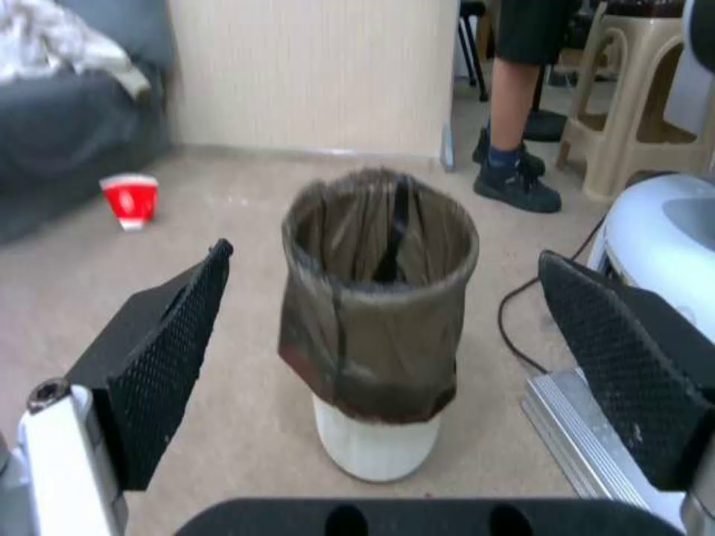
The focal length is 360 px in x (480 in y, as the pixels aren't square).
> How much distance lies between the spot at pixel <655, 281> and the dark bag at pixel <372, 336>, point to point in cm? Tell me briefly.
approx 43.5 centimeters
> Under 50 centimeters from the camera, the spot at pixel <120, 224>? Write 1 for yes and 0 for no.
0
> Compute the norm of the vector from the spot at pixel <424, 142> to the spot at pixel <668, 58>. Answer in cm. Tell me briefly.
Just about 81.2 centimeters.
